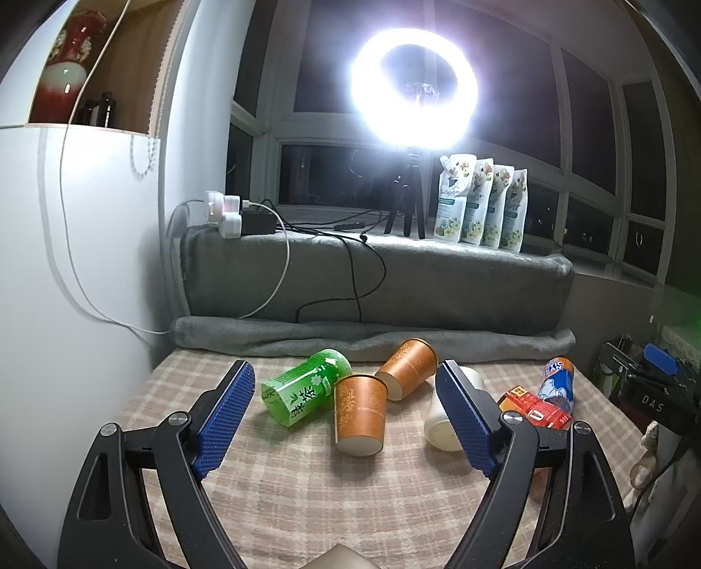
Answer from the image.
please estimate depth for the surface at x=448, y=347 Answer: Approximately 45.6 cm.
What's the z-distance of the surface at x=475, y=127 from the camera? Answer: Maybe 104.4 cm.
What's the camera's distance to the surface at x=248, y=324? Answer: 44.5 cm, roughly.
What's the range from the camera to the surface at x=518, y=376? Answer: The surface at x=518, y=376 sits about 41.5 cm away.
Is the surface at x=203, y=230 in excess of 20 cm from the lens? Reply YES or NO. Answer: YES
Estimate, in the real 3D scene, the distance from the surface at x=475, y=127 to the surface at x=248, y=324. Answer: My estimate is 133.2 cm.
